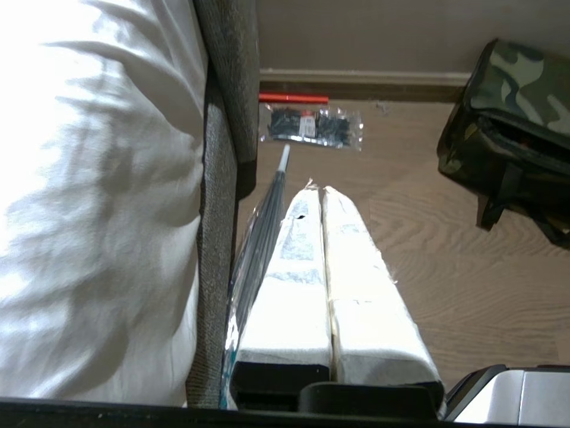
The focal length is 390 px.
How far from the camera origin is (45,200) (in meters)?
0.18

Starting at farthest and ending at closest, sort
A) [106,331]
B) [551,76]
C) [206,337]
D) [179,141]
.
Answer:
[551,76], [206,337], [179,141], [106,331]

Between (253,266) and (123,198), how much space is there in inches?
18.51

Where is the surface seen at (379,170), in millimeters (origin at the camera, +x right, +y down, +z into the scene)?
(197, -91, 814)

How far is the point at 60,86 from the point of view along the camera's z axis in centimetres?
19.7

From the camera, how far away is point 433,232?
0.76 m

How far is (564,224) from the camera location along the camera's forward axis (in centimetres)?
75.7

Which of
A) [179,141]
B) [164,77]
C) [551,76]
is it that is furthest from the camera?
[551,76]

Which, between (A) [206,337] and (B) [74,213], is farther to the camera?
(A) [206,337]

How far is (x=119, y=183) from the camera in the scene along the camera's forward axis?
23.2cm

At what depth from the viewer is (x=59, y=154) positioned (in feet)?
0.61

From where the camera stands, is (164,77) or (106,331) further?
(164,77)

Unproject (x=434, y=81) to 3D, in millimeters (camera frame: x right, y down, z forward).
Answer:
(322, -285, 832)

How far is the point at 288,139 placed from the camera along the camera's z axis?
84.0 cm

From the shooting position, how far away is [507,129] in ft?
2.17

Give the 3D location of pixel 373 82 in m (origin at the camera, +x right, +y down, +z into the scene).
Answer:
(0.191, -0.285, 0.843)

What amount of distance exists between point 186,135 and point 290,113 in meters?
0.53

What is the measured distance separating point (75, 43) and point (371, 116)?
2.410 ft

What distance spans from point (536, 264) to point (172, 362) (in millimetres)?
709

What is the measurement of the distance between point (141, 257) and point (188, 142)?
0.15 meters

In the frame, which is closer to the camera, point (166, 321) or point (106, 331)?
point (106, 331)

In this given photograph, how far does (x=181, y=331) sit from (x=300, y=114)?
0.64 m

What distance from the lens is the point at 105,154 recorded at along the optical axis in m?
0.21
